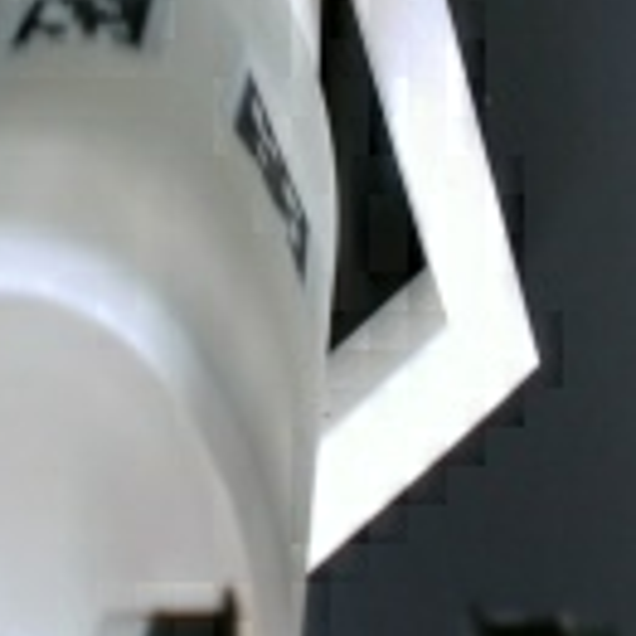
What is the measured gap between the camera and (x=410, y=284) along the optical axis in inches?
9.75

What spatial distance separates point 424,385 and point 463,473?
0.151 feet

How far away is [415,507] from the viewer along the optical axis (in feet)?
0.86

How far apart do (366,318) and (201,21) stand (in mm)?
128

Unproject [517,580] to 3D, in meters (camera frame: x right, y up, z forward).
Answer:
(0.069, -0.051, 0.272)

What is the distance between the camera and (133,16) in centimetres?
12.3

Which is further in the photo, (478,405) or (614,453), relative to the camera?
(614,453)

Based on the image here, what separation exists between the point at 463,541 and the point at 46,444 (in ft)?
0.64

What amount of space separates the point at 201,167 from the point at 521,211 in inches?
6.38

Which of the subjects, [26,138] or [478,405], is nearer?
[26,138]

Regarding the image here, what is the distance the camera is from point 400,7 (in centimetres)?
19.9

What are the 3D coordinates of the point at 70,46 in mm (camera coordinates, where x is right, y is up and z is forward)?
(-38, 23, 115)

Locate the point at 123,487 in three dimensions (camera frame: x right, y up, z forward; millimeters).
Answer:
(-24, -12, 96)

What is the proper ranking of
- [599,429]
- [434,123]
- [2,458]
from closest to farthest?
[2,458] < [434,123] < [599,429]

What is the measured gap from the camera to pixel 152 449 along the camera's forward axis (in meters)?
0.10

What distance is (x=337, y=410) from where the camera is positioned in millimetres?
230

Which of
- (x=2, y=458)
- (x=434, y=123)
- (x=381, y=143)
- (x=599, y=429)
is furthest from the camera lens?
(x=599, y=429)

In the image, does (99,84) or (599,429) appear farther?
(599,429)

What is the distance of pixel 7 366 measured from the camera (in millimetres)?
93

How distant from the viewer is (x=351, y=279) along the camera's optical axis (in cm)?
24.6

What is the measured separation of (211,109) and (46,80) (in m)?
0.02

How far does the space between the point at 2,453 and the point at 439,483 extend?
0.19 metres

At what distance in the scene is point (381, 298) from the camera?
0.816ft
